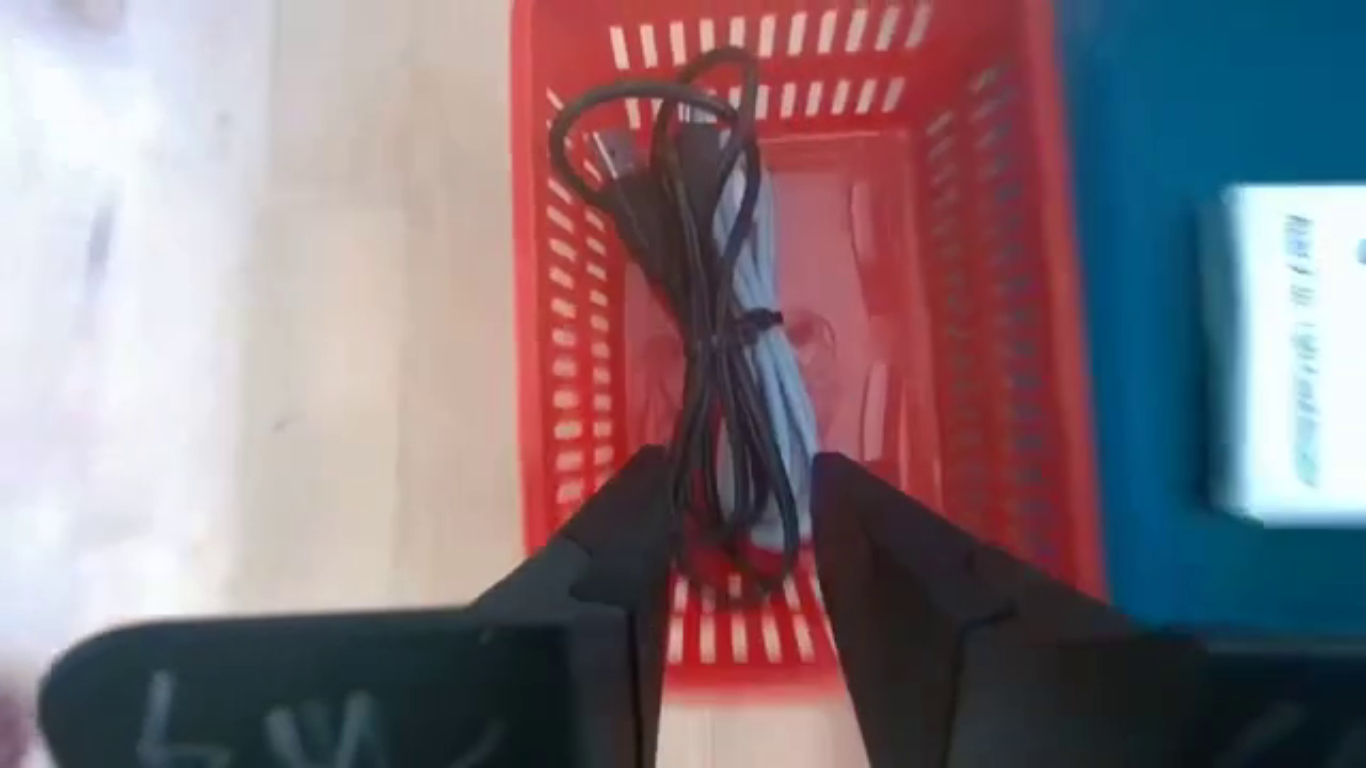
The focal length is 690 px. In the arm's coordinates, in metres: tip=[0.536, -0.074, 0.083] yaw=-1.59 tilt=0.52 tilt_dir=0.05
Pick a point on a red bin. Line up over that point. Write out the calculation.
Red bin: pixel (560, 365)
Spot straight below the gripper: (733, 499)
Error right in the picture ≈ -0.040 m
Error up in the picture ≈ 0.030 m
Picture right, in the arm's axes = (cos(yaw), sin(yaw)) = (cos(-1.59), sin(-1.59)) = (-0.019, -1.000)
Picture up, in the arm's axes = (-sin(yaw), cos(yaw)) = (1.000, -0.019)
Move = error right × picture right + error up × picture up = -0.040 × (-0.019, -1.000) + 0.030 × (1.000, -0.019) = (0.031, 0.039) m
Target = tip + move = (0.536, -0.074) + (0.031, 0.039) = (0.567, -0.035) m
Distance to move = √(0.031² + 0.039²) = 0.050 m
Lined up before moving (within 0.02 m)? 0.050 ≥ 0.02, so no
